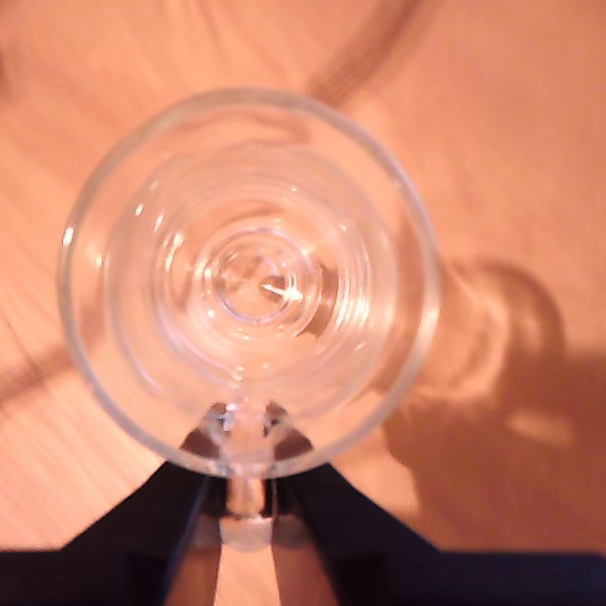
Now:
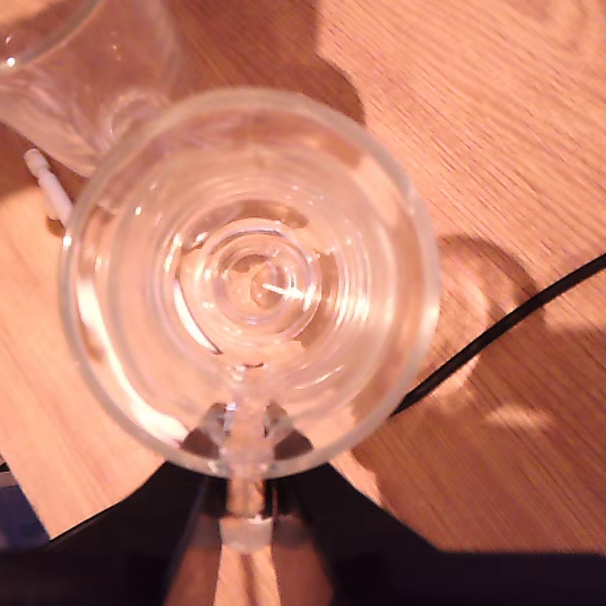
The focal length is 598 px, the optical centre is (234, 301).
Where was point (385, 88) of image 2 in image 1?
[76, 105]
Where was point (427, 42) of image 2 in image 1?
[99, 69]
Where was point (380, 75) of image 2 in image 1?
[71, 97]
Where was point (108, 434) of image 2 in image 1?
out of view
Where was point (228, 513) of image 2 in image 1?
moved
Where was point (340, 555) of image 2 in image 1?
on the gripper
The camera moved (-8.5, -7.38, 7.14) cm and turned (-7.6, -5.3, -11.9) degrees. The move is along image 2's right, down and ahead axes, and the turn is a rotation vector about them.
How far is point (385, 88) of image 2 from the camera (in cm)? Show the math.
Match in image 1: (76, 105)
Lens distortion: small
With the camera's turn undone = (76, 105) rotated by (7.6, 5.3, 11.9) degrees = (180, -7)
Disparity in x = 180 − 385 = -205 px
Pixels from centre = 180 − 234 = -54 px
Depth = (focal length × move right − pixels from centre × move ahead) ÷ disparity = (598 × (-8.5) − (-54) × 7.14) ÷ (-205) = (-5083 − (-385.56)) ÷ (-205) = -4697.44 ÷ (-205) = 22.9 cm
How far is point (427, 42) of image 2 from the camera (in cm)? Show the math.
Match in image 1: (99, 69)
Lens distortion: small
With the camera's turn undone = (99, 69) rotated by (7.6, 5.3, 11.9) degrees = (210, -42)
Disparity in x = 210 − 427 = -217 px
Pixels from centre = 210 − 234 = -24 px
Depth = (focal length × move right − pixels from centre × move ahead) ÷ disparity = (598 × (-8.5) − (-24) × 7.14) ÷ (-217) = (-5083 − (-171.36)) ÷ (-217) = -4911.64 ÷ (-217) = 22.6 cm
